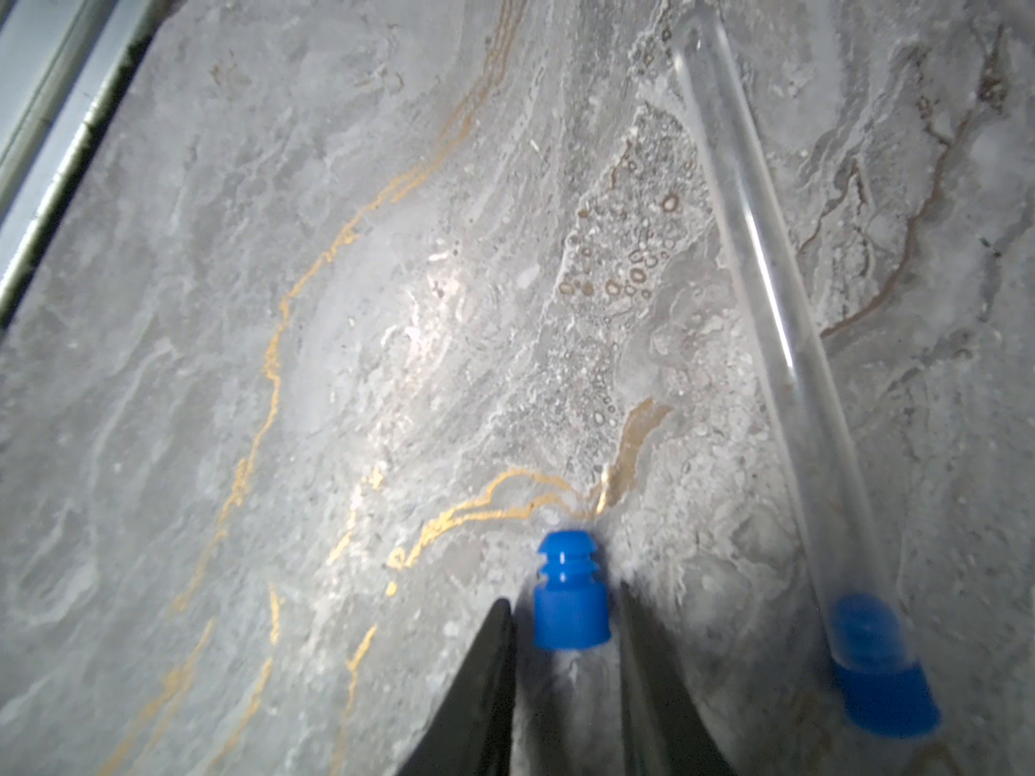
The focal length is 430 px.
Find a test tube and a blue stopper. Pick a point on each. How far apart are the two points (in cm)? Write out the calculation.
Test tube: pixel (772, 322), depth ≈ 10.8 cm
Blue stopper: pixel (570, 604), depth ≈ 9.0 cm
Gap across the image ≈ 7.6 cm
Depth gap = 10.8 - 9.0 = 1.8 cm
Distance = √(gap across the image² + depth gap²) = √(7.6² + 1.8²) = 7.8 cm
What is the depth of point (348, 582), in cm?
10.2
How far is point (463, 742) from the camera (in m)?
0.060
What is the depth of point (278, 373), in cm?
11.0
